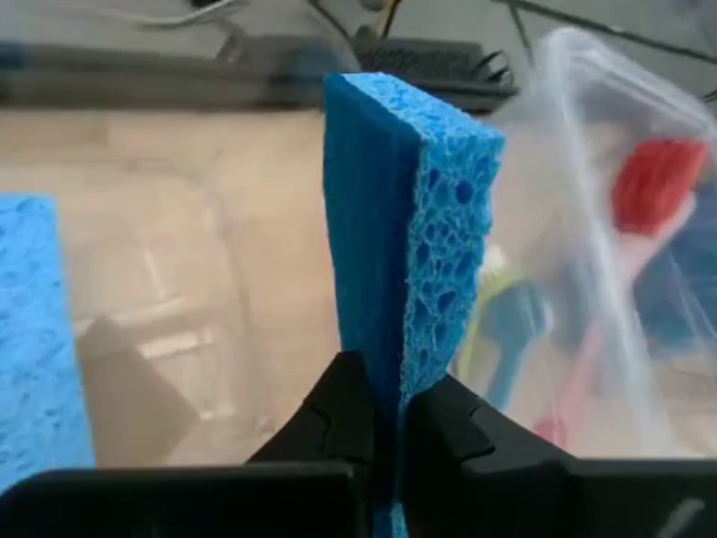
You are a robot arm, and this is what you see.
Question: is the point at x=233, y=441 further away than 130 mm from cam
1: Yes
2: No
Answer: 1

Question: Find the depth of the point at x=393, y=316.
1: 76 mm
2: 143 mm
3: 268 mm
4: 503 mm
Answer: 1

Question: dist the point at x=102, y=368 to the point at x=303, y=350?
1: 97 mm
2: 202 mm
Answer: 1

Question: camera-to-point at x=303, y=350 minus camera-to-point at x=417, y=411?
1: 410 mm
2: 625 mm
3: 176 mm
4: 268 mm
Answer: 3

